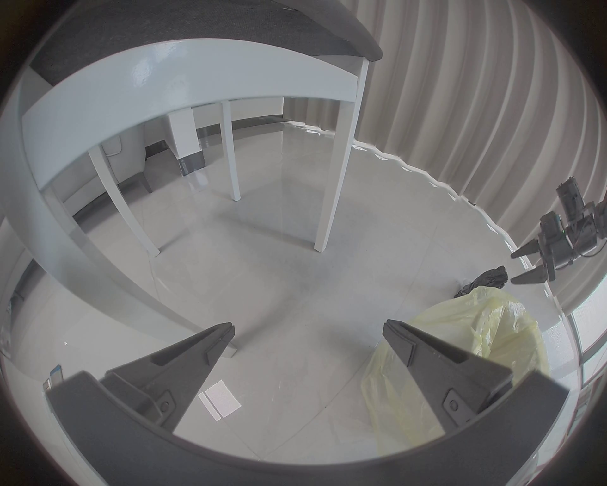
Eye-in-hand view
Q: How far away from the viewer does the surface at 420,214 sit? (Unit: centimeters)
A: 64.0 centimeters
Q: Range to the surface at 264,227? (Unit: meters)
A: 0.500 meters
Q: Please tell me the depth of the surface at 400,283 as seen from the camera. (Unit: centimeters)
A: 40.8 centimeters
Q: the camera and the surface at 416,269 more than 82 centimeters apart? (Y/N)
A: N
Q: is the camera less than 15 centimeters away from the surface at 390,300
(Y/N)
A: N
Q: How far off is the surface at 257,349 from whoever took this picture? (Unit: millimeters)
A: 284 millimeters
